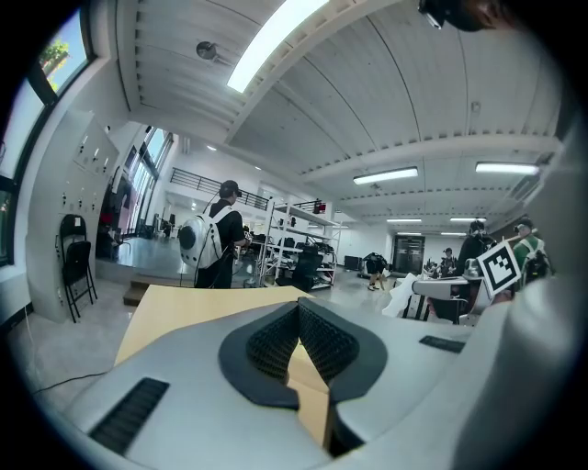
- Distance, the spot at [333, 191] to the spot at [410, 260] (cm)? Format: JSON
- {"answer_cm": 512.2}
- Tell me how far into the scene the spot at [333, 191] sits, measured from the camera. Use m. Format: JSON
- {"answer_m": 3.870}
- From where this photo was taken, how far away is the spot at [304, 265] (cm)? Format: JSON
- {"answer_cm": 246.2}
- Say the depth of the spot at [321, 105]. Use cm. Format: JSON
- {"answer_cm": 135.2}
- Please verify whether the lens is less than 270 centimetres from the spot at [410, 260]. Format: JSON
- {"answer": false}
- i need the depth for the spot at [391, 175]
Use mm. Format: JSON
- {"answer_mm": 1947}
